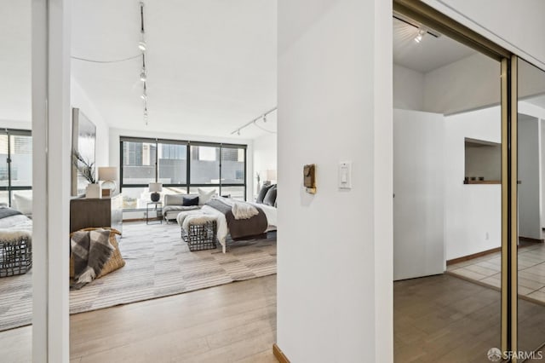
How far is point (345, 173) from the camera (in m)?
1.06
